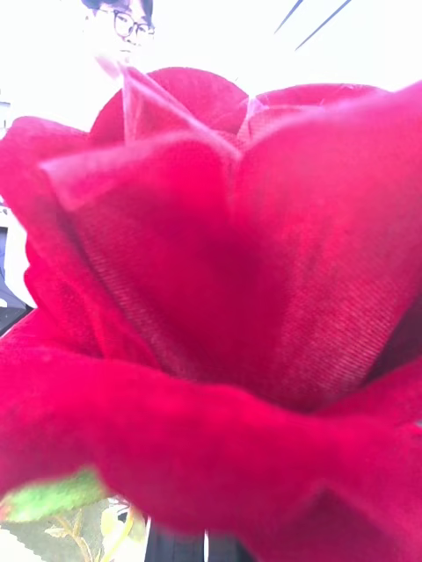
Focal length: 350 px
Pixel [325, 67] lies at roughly 3.6 m from the camera.
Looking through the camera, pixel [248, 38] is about 3.5 m away.
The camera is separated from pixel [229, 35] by 3.4 m.
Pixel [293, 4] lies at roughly 2.9 m from the camera.
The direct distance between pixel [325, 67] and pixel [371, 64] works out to 0.5 m.
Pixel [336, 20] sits 3.0 m from the camera.
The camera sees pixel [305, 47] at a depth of 3.5 m.
